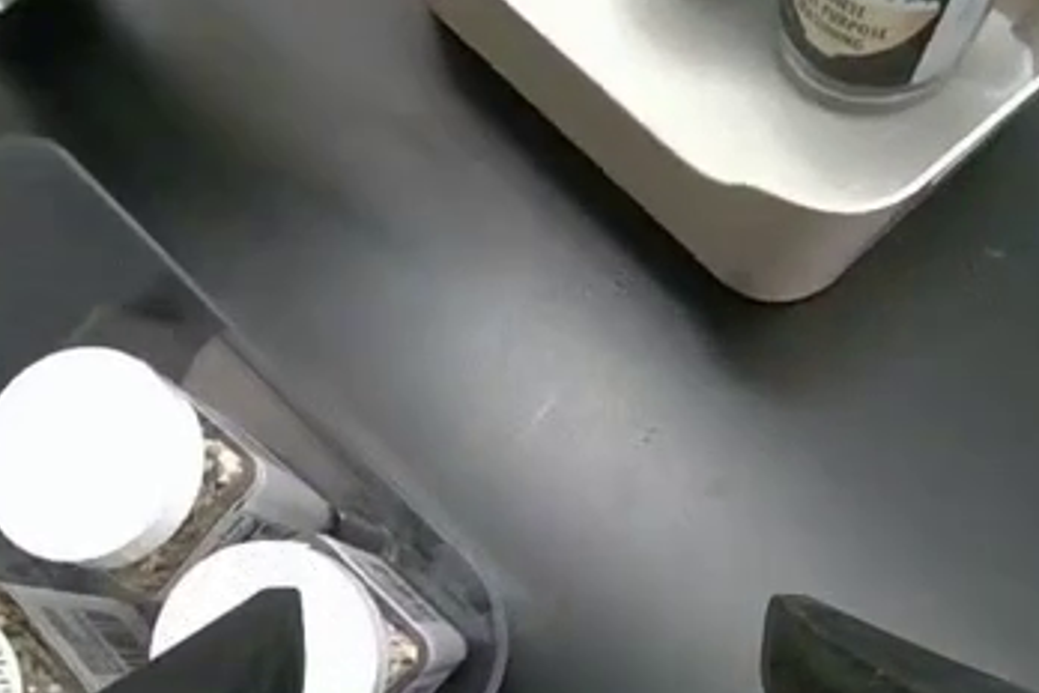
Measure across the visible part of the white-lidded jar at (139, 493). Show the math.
Physical size ≈ 3.9 cm
Edge pixels: (86, 567), (200, 410)
Apparent size = √((200 − 86)² + (567 − 410)²) = 194 px
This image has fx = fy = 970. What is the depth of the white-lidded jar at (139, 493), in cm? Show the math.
Distance = focal length × physical size ÷ apparent size = 970 × 3.9 ÷ 194 = 19.5 cm
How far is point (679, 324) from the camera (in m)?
0.296
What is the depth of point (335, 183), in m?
0.324
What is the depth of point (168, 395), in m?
0.196
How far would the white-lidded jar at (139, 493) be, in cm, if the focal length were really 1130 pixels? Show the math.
Distance = focal length × physical size ÷ apparent size = 1130 × 3.9 ÷ 194 = 22.7 cm
